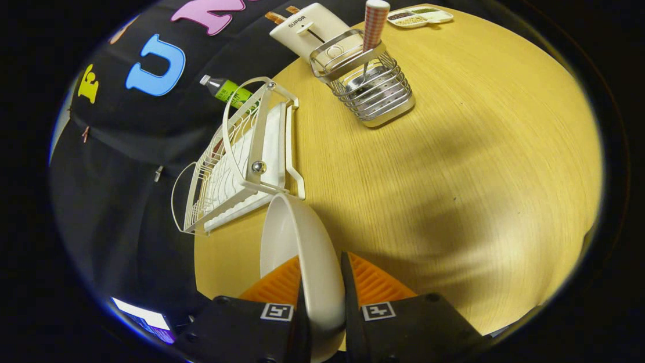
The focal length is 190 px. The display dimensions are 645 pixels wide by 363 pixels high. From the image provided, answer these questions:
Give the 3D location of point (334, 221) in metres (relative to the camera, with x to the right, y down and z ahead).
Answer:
(0.013, 0.051, 0.208)

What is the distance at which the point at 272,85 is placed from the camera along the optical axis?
307mm

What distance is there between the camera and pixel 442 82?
0.16 metres

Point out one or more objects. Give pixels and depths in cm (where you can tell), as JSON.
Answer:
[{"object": "bottle", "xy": [228, 90], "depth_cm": 38.9}, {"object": "wire cutlery basket", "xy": [371, 87]}, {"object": "white knife block", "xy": [307, 29]}]

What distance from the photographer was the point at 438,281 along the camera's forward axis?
0.372 ft

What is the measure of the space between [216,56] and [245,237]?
704 millimetres

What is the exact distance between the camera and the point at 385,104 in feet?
0.56

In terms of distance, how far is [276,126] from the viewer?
0.33m

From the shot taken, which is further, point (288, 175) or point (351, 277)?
point (288, 175)

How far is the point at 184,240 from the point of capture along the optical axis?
0.81 metres

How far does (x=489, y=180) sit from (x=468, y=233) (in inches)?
2.05

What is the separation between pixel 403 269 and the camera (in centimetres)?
13.9

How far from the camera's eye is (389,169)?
0.18 m

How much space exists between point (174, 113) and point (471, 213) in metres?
1.06

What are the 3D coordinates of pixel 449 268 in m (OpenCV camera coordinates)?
(0.100, 0.080, 0.112)

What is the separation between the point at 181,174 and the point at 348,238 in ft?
3.76

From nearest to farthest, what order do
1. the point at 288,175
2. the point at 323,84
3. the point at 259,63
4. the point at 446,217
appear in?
the point at 446,217 < the point at 288,175 < the point at 323,84 < the point at 259,63

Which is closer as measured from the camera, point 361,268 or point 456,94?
point 361,268
